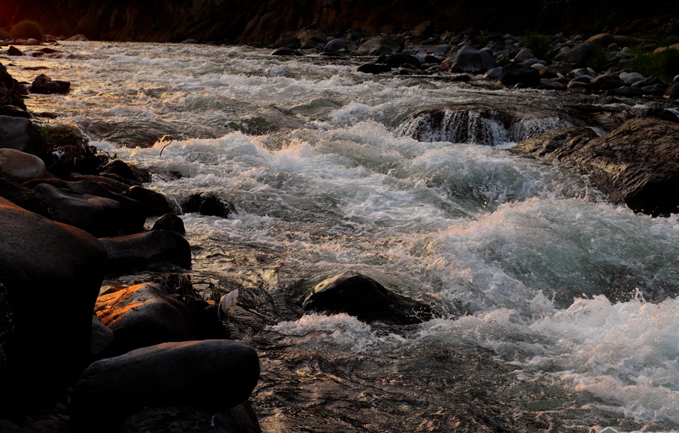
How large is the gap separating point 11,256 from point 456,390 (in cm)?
289

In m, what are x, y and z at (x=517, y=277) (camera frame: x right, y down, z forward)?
(1.80, 0.62, 6.03)

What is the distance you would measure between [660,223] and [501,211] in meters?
1.95

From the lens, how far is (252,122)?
1237cm

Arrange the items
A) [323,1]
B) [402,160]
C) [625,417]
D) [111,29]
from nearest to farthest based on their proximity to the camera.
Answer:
1. [625,417]
2. [402,160]
3. [323,1]
4. [111,29]

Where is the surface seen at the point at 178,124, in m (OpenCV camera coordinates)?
(-3.26, -1.87, 12.18)

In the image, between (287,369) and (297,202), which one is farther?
(297,202)

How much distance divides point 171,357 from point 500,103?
11584 mm

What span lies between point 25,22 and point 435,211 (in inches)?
1511

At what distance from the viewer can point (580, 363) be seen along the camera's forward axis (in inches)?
175

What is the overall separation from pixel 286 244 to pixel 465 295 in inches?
86.0

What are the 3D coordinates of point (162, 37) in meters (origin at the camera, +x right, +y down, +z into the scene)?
(-14.72, -14.91, 49.87)

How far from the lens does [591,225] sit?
23.4ft

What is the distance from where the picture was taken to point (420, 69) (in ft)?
67.1

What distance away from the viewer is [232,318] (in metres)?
4.99

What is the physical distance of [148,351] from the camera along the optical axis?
321 centimetres

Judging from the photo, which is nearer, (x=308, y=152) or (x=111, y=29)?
(x=308, y=152)

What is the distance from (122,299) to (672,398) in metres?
3.81

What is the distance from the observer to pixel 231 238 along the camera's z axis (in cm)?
690

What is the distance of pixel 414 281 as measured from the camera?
19.1 feet

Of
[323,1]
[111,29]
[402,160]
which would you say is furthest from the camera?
[111,29]

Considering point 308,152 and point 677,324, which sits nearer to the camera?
point 677,324

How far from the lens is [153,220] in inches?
287
